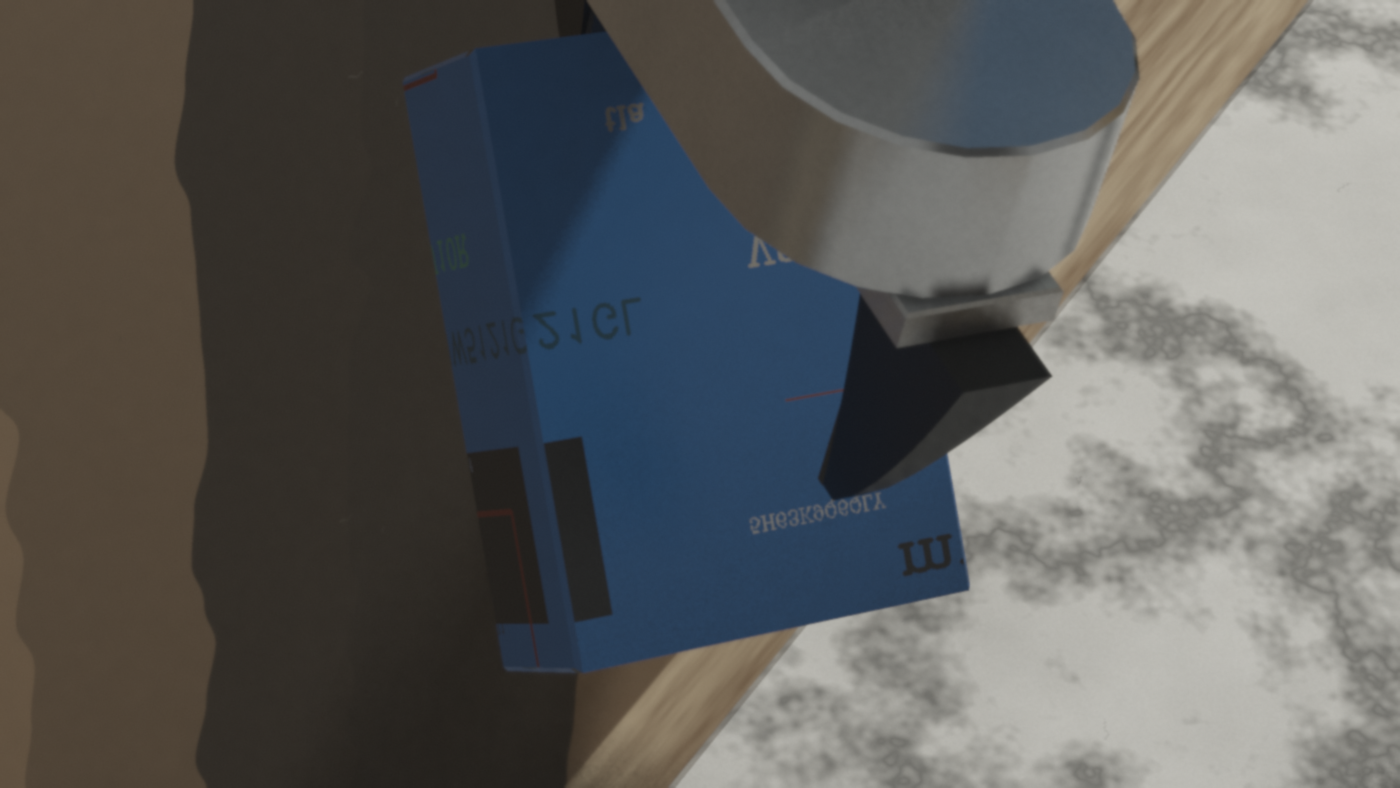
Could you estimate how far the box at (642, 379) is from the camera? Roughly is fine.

The image puts the box at (642, 379) at a depth of 506 mm.

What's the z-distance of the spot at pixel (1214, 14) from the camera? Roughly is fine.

The spot at pixel (1214, 14) sits 2434 mm from the camera.

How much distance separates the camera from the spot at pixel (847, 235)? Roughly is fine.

The depth of the spot at pixel (847, 235) is 436 mm.

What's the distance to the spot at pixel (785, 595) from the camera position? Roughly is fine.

Seen from the camera, the spot at pixel (785, 595) lies at a depth of 514 mm.

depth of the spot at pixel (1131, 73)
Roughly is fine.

The image puts the spot at pixel (1131, 73) at a depth of 444 mm.

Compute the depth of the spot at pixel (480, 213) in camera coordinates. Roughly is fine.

The camera is separated from the spot at pixel (480, 213) by 504 mm.

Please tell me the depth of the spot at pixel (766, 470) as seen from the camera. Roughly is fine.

As far as I can tell, the spot at pixel (766, 470) is 514 mm from the camera.

